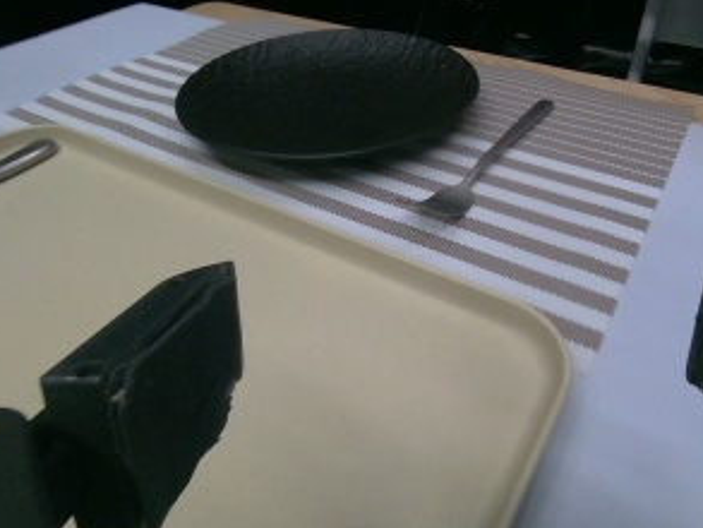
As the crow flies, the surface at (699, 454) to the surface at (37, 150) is 39.7 centimeters.
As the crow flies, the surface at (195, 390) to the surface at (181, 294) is 1.4 centimeters.
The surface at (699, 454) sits 17.0 centimeters from the camera.
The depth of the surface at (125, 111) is 40.9 centimeters.
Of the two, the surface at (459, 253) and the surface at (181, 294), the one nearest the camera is the surface at (181, 294).
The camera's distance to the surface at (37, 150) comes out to 35.7 centimeters.
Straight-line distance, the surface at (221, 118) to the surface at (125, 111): 9.8 centimeters.
